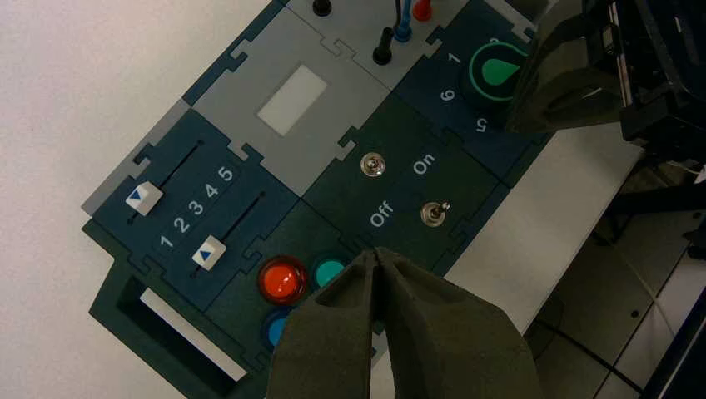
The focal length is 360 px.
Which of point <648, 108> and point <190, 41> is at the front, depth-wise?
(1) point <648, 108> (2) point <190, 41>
1
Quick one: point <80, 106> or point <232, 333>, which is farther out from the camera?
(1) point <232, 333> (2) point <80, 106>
2
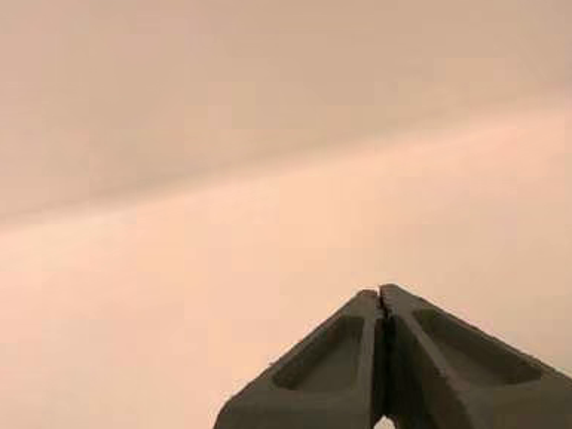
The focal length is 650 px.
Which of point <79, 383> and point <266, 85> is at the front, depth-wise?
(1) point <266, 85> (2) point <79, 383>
2
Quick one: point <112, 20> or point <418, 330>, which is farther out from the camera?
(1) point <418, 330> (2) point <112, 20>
2
